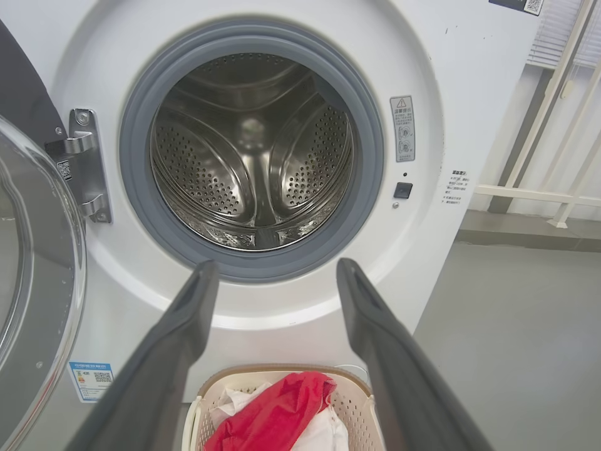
Out of the spot at pixel (583, 146) and the spot at pixel (61, 186), closest to the camera is the spot at pixel (61, 186).
The camera depth at the spot at pixel (563, 333) is 107.2 cm.
From the lens, the spot at pixel (107, 255) is about 40.7 cm away.
From where the picture was taken, the spot at pixel (106, 351) is about 46.4 cm away.
Measured in 3D, the distance from the spot at pixel (107, 255) to the spot at pixel (563, 333) is 140.7 cm.
The estimated depth of the spot at pixel (444, 243) from the camera is 43.5 cm.
The picture puts the spot at pixel (486, 364) at a depth of 85.4 cm.
The spot at pixel (61, 186) lies at a distance from the spot at pixel (486, 364) of about 104.0 cm.
